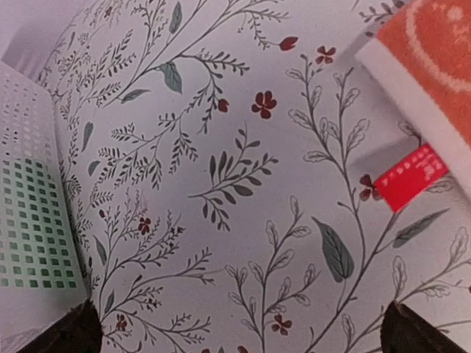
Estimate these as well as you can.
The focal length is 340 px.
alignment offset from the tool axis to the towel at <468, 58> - Right: 9.6 centimeters; up: 7.3 centimeters
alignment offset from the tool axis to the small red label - Right: 7.7 centimeters; up: 2.5 centimeters
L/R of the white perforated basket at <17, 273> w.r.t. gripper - Left
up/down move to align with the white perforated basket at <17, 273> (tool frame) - Down: 8.9 centimeters
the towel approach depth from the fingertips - 6.3 centimeters
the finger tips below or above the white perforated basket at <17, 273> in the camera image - Below
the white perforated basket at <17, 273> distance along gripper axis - 9.2 centimeters
